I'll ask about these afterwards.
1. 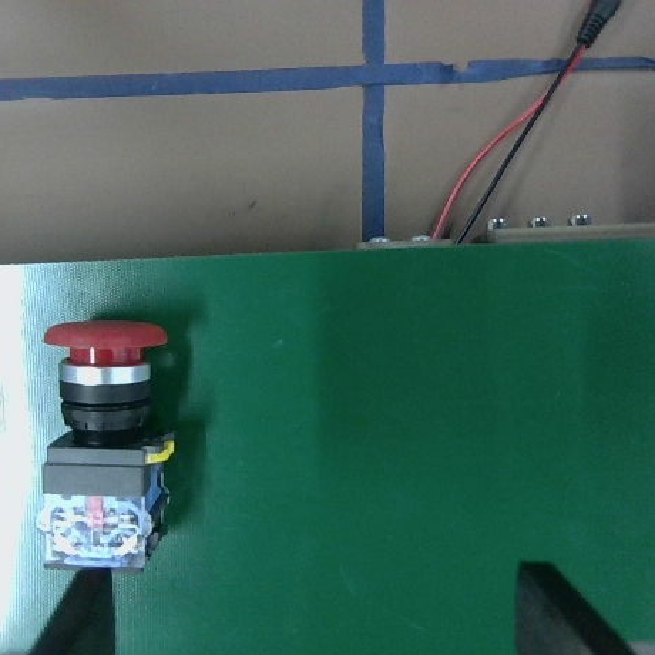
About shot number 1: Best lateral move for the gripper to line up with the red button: left.
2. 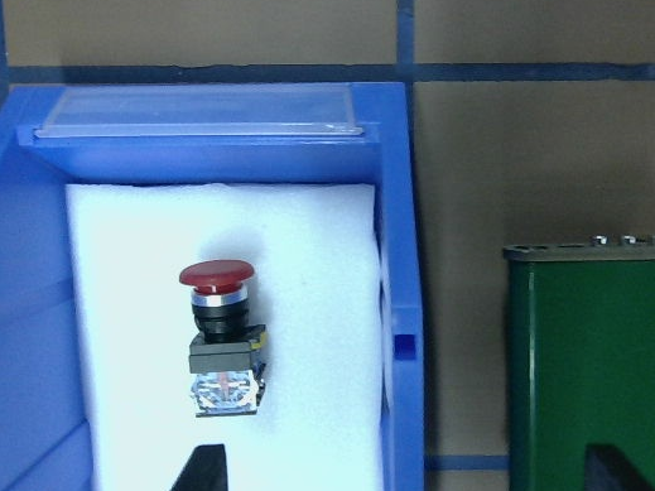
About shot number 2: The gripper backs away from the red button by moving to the right.
